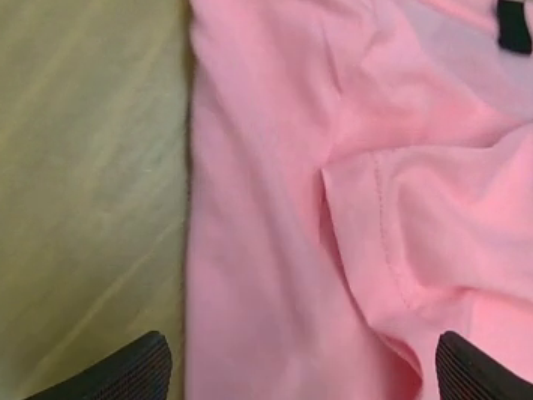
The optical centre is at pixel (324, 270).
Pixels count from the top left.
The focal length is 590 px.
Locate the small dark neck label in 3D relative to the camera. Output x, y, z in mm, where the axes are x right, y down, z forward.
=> (75, -90, 228)
